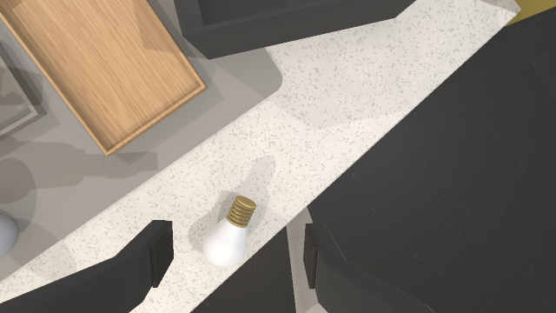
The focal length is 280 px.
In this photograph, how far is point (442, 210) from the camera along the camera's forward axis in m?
1.31

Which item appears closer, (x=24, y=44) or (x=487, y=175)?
(x=24, y=44)

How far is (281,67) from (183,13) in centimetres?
12.1

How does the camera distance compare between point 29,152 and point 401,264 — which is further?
point 401,264

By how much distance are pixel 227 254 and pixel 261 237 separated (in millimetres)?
59

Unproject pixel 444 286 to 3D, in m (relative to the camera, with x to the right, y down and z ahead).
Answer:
(0.815, 0.636, 1.367)

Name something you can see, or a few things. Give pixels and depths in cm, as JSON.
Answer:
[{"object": "bulb", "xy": [229, 235], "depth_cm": 29.4}, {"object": "tray", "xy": [107, 63], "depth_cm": 30.4}]

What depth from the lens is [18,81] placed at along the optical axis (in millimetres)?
299

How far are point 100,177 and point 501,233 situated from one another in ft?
5.46

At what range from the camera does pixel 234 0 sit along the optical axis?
0.976ft

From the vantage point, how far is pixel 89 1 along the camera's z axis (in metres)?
0.30

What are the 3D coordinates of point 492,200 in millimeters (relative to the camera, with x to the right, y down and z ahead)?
(1006, 206, 1311)

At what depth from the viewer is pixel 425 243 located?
1335mm

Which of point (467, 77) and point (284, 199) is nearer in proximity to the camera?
point (284, 199)

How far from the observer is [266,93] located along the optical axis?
31.4cm

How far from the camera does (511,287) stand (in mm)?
1373

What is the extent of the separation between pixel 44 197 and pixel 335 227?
45.96 inches

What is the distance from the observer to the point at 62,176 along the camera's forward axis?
0.32 m
